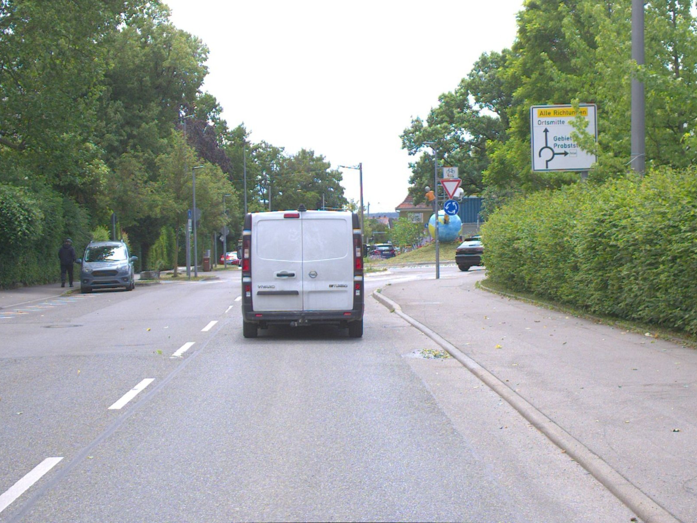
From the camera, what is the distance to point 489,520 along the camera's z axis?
8107mm

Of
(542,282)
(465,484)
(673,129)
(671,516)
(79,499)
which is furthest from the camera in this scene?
(542,282)

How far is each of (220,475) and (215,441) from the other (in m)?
1.58

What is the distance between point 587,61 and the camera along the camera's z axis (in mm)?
42105

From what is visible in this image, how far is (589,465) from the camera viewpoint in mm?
9858

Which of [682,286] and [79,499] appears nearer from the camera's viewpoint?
[79,499]

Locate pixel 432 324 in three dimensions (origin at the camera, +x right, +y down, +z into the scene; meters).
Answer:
(1.39, 1.04, 24.72)

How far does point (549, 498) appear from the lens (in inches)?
344

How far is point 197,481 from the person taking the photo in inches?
362

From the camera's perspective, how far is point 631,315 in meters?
23.8

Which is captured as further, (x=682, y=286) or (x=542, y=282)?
(x=542, y=282)

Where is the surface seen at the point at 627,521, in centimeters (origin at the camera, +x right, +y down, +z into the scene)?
(151, 139, 805)

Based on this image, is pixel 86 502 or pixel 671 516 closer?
pixel 671 516

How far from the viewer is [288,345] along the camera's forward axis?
20.4 meters

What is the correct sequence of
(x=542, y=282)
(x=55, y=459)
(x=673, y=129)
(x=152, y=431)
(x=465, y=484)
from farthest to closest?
(x=542, y=282) → (x=673, y=129) → (x=152, y=431) → (x=55, y=459) → (x=465, y=484)

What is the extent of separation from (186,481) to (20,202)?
4002 cm

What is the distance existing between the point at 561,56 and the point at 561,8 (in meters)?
4.27

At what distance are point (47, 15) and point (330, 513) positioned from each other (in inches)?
1903

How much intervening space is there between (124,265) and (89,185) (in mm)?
17568

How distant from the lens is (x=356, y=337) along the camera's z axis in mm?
21687

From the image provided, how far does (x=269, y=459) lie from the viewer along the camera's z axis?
1020 centimetres

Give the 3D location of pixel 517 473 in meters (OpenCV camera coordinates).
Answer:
(1.08, 1.34, 9.53)

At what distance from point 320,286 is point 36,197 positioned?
29.1 m
